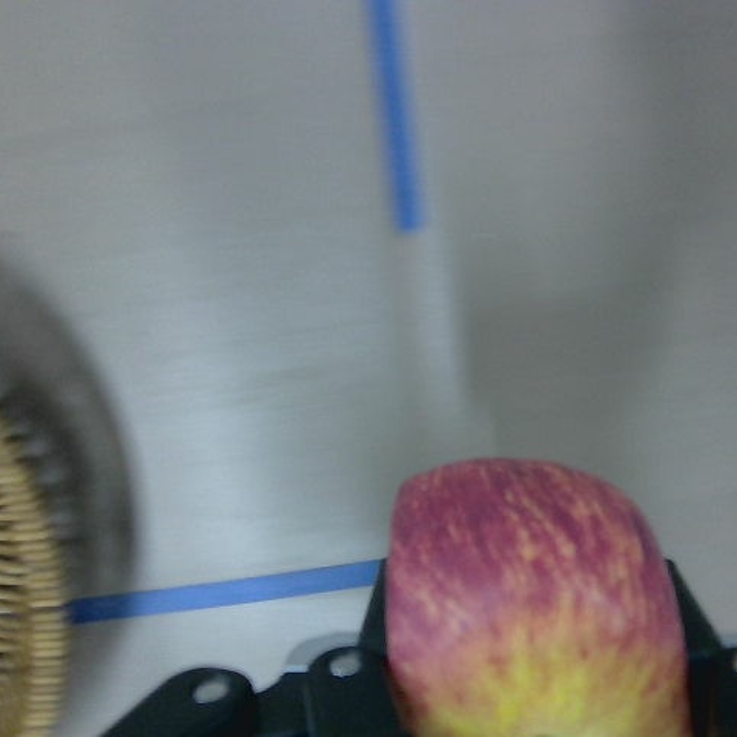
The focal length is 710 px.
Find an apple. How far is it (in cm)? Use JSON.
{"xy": [533, 625], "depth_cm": 11.1}
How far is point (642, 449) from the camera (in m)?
0.243
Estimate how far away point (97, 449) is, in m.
0.249
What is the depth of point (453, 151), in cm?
22.9
